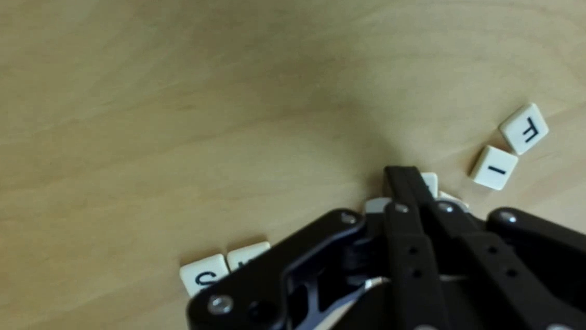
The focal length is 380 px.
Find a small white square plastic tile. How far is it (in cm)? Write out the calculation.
Pixel: (204, 271)
Edges: (183, 283), (225, 263)
Size in pixels = √((225 − 183)² + (283 − 263)²) = 47 px
True size ≈ 1.9 cm
Depth = focal length × true size / size in pixels = 380 × 1.9 / 47 = 15.4 cm
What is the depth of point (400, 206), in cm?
12.9
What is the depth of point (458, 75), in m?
0.17
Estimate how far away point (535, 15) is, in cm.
16.4
